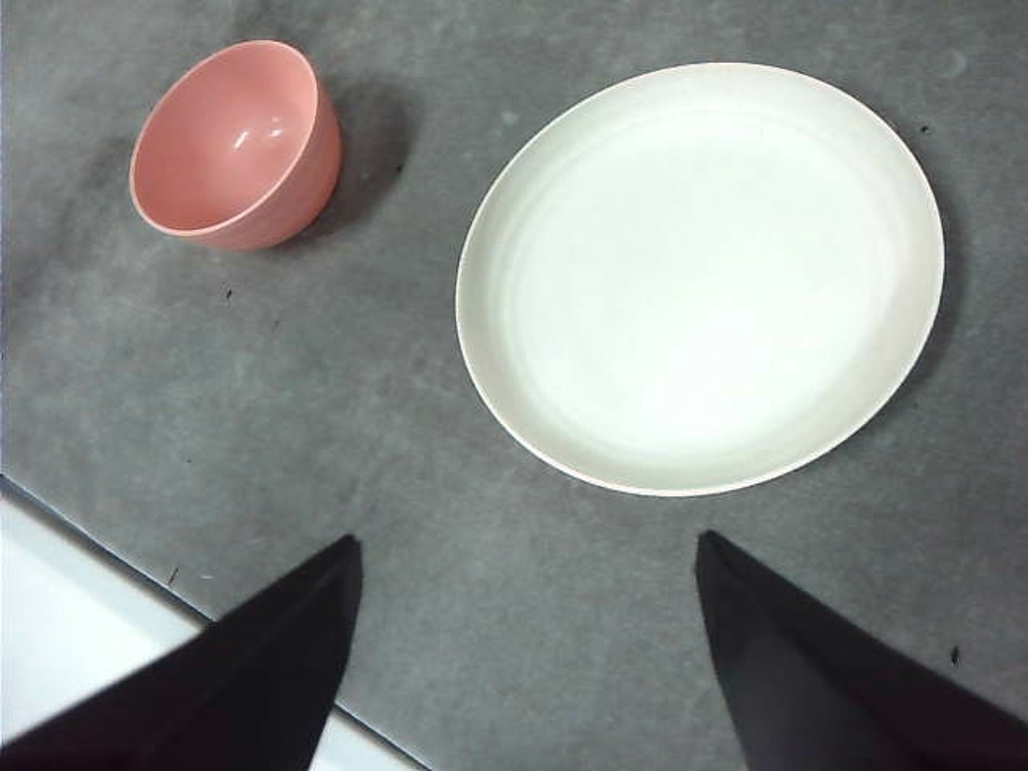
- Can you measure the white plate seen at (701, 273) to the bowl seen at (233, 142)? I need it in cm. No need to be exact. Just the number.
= 28
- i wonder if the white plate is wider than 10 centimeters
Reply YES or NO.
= YES
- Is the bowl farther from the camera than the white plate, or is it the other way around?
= bowl
